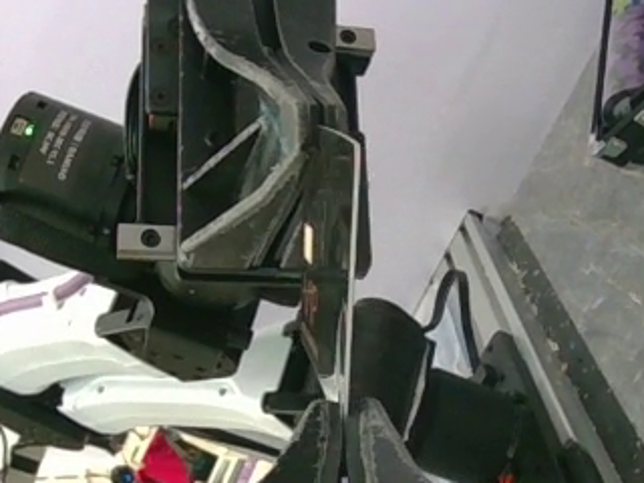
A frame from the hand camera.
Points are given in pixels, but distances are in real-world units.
| spatial distance the spot at pixel 286,27 to the spot at pixel 367,103 | 485 millimeters |
| farthest of the spot at pixel 510,327 and the spot at pixel 286,27 | the spot at pixel 510,327 |
| closer: the spot at pixel 302,451 or the spot at pixel 200,75 | the spot at pixel 302,451 |
